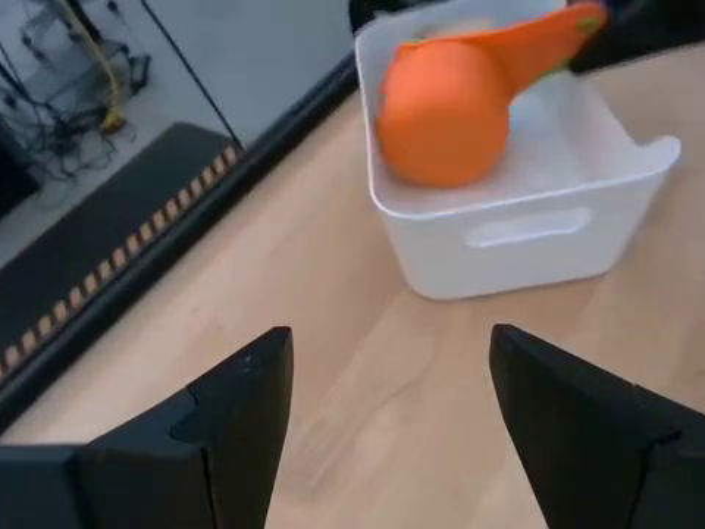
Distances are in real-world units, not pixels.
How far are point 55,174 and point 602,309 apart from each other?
2407 mm

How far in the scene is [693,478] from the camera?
5.2 centimetres

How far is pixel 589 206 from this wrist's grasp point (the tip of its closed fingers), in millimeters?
157

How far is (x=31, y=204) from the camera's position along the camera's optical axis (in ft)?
6.560

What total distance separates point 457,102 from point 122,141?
2230 millimetres

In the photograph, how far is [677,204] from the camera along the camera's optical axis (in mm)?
284

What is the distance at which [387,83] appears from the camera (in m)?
0.306

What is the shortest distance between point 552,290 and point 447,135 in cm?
10.9

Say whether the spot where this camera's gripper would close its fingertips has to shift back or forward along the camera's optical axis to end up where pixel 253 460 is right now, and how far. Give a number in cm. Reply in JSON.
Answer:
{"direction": "back", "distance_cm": 2.9}

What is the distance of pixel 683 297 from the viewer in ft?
0.812

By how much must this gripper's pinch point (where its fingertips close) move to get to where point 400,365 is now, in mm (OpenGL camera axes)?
(18, -35, -151)

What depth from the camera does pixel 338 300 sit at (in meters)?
0.296

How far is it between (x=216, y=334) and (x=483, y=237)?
0.173m

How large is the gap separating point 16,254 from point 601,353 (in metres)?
2.123

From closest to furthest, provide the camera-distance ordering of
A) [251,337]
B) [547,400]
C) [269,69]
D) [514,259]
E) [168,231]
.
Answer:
[547,400], [514,259], [251,337], [168,231], [269,69]

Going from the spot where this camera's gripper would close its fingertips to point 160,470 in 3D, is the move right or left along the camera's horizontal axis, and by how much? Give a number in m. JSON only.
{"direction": "left", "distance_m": 0.028}

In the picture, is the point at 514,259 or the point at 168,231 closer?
the point at 514,259

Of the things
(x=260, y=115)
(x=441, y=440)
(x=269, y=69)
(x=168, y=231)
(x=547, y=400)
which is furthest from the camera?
(x=269, y=69)

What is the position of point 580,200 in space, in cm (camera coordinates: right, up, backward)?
(10.4, 2.9, -21.7)

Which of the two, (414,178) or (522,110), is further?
(522,110)

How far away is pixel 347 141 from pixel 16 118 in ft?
8.859

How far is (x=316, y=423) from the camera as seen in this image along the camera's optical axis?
250 mm

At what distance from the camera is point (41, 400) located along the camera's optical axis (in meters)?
0.296

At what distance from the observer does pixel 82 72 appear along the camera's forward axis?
8.468 feet

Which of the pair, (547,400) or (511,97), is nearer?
(547,400)

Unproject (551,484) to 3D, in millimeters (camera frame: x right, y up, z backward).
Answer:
(34, -37, -80)

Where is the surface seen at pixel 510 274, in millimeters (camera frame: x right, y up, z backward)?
(86, -5, -262)
